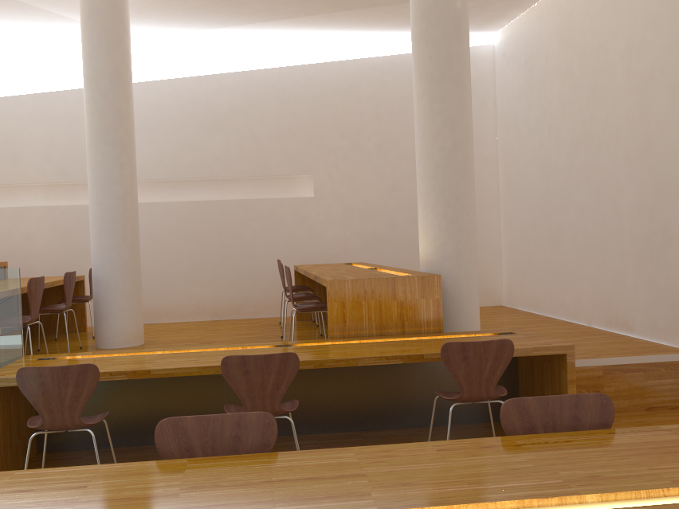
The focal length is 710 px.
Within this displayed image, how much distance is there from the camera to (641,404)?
4.86 metres

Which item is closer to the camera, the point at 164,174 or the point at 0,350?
the point at 0,350

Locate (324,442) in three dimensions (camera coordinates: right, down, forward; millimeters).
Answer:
(-92, 1156, 4348)

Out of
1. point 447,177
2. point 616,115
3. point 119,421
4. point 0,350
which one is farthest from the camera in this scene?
point 616,115

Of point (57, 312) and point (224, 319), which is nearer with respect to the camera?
point (57, 312)

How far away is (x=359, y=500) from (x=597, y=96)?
17.3 ft

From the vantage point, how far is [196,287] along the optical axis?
8.07 metres

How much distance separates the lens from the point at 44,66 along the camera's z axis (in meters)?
7.92

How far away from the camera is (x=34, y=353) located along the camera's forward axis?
19.7 feet

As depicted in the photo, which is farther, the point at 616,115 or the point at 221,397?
the point at 616,115

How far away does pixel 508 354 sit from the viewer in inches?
145

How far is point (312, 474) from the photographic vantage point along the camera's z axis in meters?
1.93

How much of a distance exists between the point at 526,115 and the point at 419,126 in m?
2.84

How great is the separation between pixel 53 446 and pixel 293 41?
5.57 meters

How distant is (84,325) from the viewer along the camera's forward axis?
24.3 feet

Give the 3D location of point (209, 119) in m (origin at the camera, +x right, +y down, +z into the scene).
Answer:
(-1.49, -1.55, 8.05)

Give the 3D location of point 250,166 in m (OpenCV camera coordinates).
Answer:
(-1.03, -1.02, 8.12)

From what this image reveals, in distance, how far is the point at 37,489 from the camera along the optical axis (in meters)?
1.88

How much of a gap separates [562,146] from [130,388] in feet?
15.1

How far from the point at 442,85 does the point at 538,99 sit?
2584 millimetres

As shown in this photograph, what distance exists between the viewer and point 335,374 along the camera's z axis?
4.54 m

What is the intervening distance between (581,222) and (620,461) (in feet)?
15.9

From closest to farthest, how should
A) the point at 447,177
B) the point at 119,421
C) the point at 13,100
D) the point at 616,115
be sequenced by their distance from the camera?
the point at 119,421
the point at 447,177
the point at 616,115
the point at 13,100
